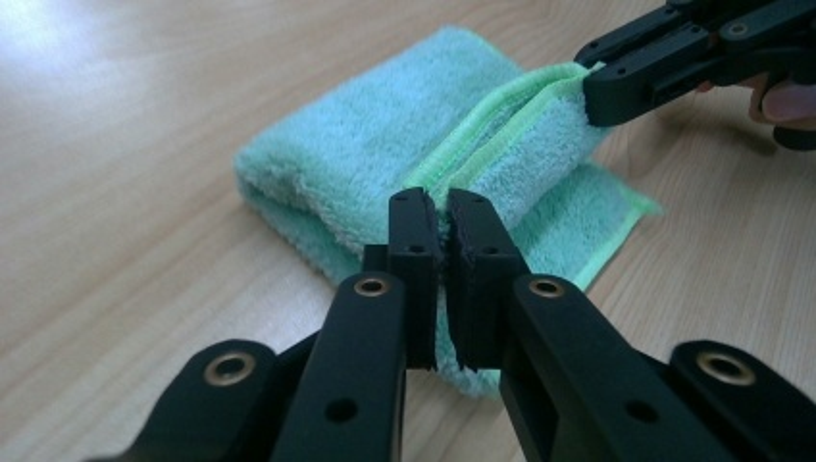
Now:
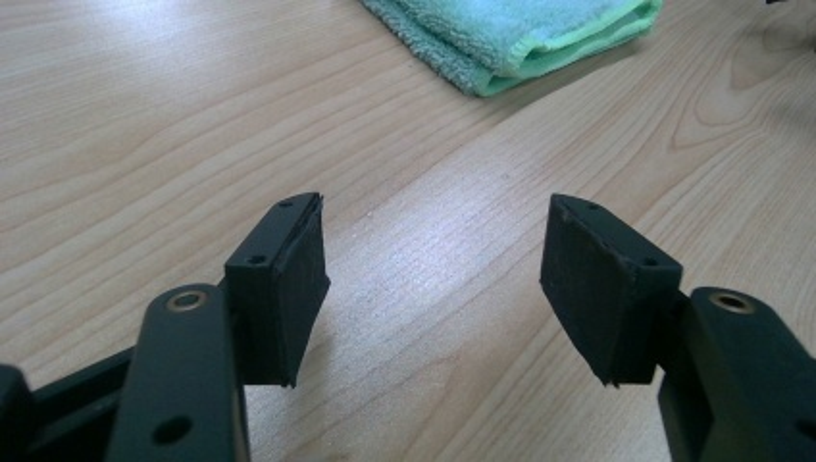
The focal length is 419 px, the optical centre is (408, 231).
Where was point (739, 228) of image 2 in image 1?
hidden
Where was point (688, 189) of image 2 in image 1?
hidden
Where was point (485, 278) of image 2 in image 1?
out of view
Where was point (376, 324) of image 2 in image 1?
out of view
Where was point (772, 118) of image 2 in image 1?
[672, 213]
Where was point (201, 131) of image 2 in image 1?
out of view
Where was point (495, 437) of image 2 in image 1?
out of view
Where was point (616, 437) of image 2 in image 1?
out of view
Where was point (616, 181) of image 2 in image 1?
hidden
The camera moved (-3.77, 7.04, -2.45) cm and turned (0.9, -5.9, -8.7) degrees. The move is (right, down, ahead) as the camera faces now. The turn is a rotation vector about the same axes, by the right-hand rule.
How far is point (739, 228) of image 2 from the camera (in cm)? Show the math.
Same point in image 1: hidden, so can't triangulate
Depth by eye ≈ 16.2 cm
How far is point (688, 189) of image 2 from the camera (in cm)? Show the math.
Same point in image 1: hidden, so can't triangulate
Depth by eye ≈ 17.0 cm
